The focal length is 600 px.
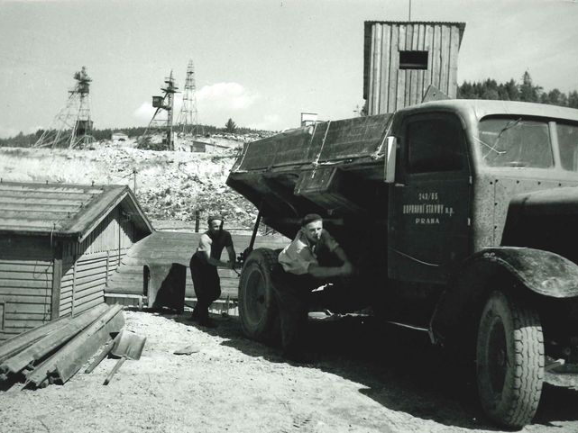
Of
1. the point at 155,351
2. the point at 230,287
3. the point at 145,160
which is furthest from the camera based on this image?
the point at 145,160

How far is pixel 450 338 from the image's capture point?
4.78 m

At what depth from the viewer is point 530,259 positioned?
390 cm

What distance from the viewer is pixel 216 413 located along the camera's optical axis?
178 inches

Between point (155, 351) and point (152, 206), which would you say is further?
point (152, 206)

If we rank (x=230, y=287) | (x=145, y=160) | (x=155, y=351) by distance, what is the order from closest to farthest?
(x=155, y=351) → (x=230, y=287) → (x=145, y=160)

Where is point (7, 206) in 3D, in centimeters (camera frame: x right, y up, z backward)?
(-516, 18, -1106)

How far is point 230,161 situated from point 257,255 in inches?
1437

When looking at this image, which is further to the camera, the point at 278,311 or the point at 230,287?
the point at 230,287

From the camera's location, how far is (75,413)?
14.8 ft

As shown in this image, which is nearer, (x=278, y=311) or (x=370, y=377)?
(x=370, y=377)

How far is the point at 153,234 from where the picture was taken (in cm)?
1467

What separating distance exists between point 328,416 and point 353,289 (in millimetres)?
2062

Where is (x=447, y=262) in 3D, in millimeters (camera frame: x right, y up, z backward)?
(1296, -376, -4913)

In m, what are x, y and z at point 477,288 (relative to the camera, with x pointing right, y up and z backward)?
(1.39, -0.53, -4.42)

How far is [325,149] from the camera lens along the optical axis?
21.1ft

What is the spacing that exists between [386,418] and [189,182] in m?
35.9

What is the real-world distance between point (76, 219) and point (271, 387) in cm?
671

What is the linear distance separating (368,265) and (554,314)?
2.20m

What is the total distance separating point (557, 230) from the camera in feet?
14.1

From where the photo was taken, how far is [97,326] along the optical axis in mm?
6652

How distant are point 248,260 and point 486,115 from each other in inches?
157

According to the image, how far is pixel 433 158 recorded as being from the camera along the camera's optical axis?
510 centimetres
